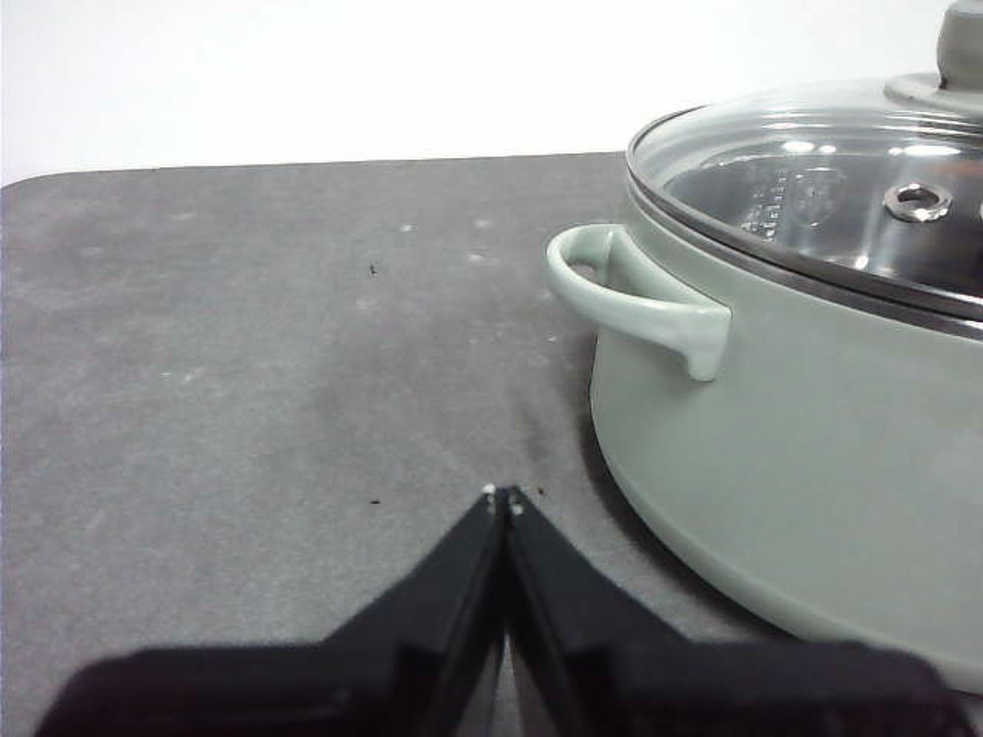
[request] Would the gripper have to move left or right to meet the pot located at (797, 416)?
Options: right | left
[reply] right
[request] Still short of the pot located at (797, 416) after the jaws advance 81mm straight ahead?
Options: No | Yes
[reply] No
